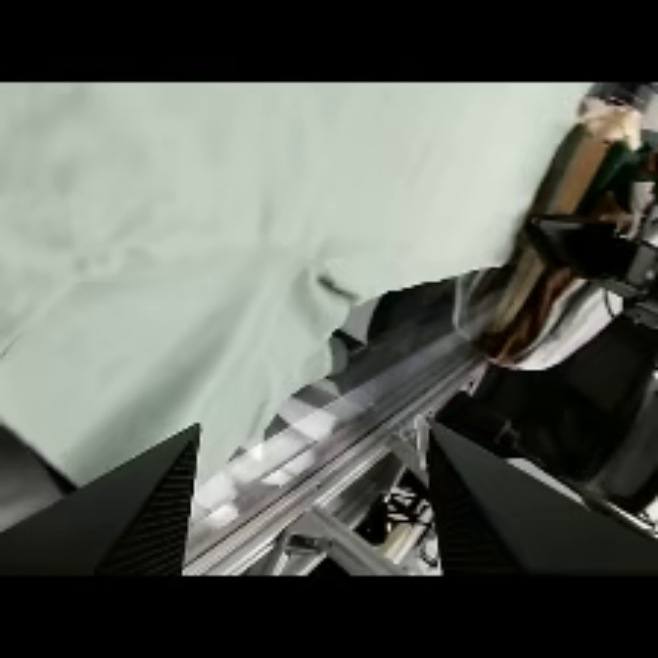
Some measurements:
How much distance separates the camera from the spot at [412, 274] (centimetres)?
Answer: 57.7cm
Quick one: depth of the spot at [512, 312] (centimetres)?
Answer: 99.2cm
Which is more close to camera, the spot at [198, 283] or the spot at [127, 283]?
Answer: the spot at [127, 283]
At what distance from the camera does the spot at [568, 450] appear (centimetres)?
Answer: 179.4cm
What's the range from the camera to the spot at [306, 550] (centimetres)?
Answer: 56.1cm
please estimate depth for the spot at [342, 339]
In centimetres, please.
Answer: 53.4cm
